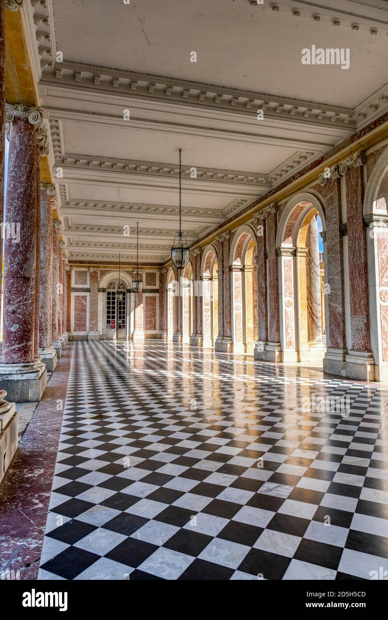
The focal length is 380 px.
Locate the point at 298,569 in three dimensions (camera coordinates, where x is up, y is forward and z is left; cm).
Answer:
(-149, 220, -60)

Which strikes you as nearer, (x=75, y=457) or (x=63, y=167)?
(x=75, y=457)

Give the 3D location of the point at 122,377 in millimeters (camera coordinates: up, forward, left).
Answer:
(-1754, 10047, 1859)

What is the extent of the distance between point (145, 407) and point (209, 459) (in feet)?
8.65

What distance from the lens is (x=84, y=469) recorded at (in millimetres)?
3770

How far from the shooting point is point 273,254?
13.3m

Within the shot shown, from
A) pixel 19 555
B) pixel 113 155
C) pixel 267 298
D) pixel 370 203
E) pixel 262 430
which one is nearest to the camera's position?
pixel 19 555

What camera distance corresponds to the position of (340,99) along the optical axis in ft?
27.1

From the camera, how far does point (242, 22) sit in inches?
232

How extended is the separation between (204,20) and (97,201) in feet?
32.5

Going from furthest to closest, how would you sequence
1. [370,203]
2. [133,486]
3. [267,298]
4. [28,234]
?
[267,298] → [370,203] → [28,234] → [133,486]

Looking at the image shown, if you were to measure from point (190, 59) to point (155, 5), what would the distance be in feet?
4.48

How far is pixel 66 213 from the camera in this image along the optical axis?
1587 centimetres

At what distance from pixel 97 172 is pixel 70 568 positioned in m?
11.1

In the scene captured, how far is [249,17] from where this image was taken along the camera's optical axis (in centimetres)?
578

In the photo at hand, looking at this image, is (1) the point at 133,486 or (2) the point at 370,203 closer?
(1) the point at 133,486

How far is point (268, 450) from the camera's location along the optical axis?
4.28 meters

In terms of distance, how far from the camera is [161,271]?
2961cm

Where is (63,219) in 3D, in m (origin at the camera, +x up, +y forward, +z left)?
(3.96, 16.78, 5.71)

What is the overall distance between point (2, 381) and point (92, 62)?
579 centimetres

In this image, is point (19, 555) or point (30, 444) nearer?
point (19, 555)
